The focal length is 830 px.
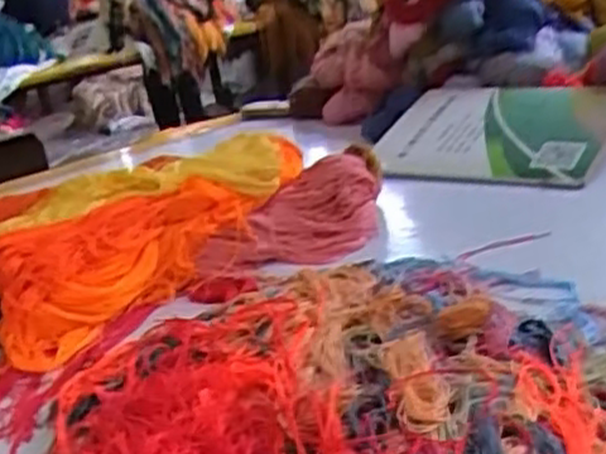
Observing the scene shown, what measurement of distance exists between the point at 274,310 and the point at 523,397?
0.697ft

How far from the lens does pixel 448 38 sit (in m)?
1.305

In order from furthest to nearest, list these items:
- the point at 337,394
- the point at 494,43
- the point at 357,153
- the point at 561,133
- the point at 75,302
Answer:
the point at 494,43, the point at 561,133, the point at 357,153, the point at 75,302, the point at 337,394

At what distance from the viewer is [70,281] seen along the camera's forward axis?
795mm

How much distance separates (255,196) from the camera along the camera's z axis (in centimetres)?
91.4

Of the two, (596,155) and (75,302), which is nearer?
(75,302)

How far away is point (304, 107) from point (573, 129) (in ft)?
1.851

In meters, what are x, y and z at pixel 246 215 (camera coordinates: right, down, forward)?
(-0.061, -0.013, 0.897)

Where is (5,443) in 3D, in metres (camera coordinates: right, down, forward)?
(-0.227, 0.165, 0.629)

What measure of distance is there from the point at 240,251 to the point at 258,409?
1.170ft

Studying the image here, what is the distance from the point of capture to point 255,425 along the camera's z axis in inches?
20.64

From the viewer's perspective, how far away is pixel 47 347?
0.768 m

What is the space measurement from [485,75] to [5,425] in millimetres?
880

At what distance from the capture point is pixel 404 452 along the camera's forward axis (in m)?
0.466

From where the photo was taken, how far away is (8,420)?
2.181ft

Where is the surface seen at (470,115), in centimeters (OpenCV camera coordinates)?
(22.9, -15.3, 113.4)

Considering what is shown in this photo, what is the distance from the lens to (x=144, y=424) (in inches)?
21.12

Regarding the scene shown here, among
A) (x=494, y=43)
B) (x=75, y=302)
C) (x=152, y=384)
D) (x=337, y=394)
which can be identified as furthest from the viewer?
(x=494, y=43)

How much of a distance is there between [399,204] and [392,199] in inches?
0.63

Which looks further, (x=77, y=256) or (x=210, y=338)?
(x=77, y=256)

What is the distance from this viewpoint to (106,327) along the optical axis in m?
0.786

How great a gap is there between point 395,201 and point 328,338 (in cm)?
50.8

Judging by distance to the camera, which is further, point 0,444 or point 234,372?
point 0,444
